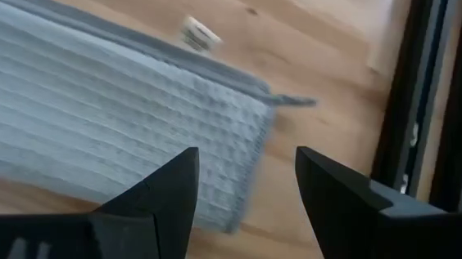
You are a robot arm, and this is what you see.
Query: What does the small white tag measure across, in mm? Digits only.
Result: 23
Query: Between the small white tag at (199, 37) and the grey waffle towel at (88, 100), how far is it, in mm? Digits only.
Result: 77
Query: Guess how far the grey waffle towel is from the lens. Answer in mm. Digits only.
Result: 150
